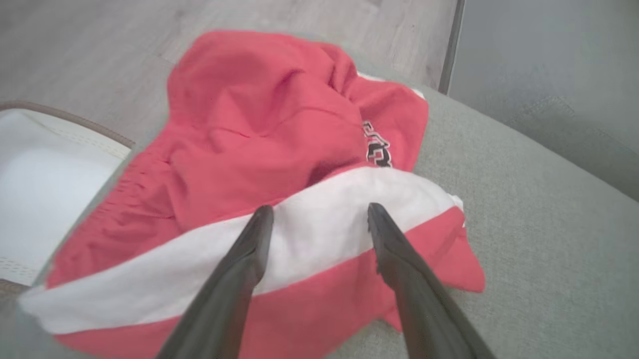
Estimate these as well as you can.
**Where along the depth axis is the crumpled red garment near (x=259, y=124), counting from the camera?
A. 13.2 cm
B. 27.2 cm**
A

